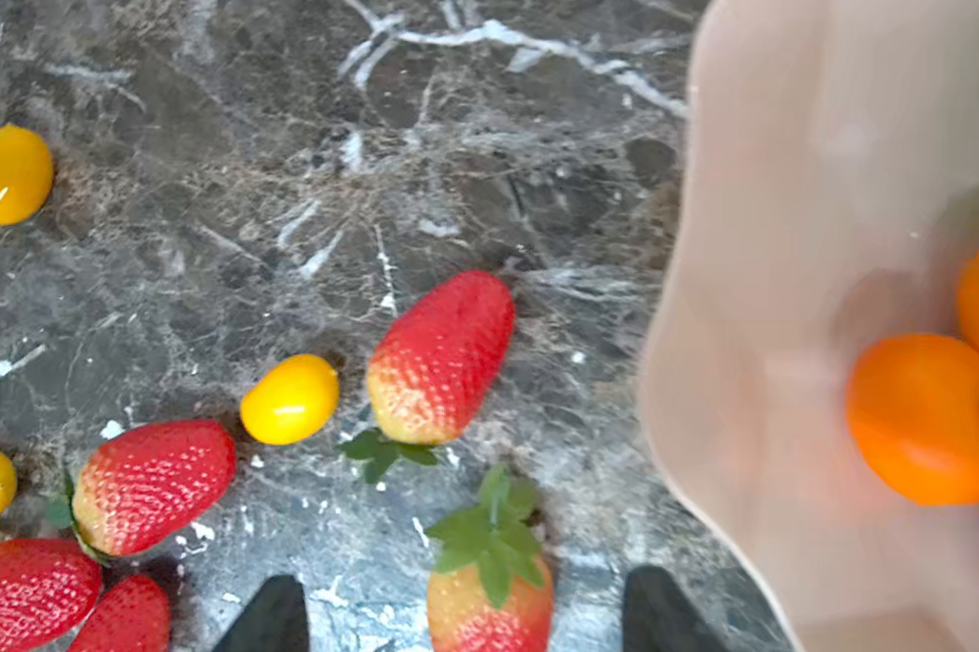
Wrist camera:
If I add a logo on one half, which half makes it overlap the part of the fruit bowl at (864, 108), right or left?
right
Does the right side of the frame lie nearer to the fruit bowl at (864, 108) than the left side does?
yes
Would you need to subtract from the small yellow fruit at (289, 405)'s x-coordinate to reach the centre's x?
no
